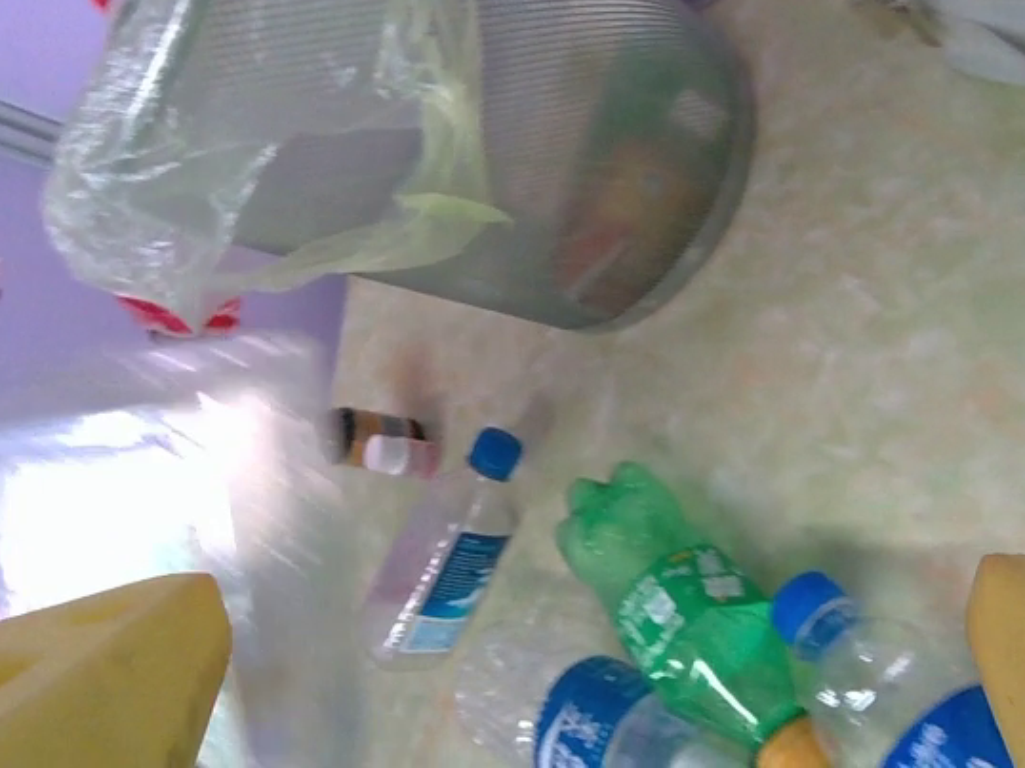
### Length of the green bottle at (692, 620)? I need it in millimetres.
131

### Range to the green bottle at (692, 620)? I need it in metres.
0.293

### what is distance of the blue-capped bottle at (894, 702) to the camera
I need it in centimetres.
23.6

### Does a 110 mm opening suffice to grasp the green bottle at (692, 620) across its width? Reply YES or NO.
YES

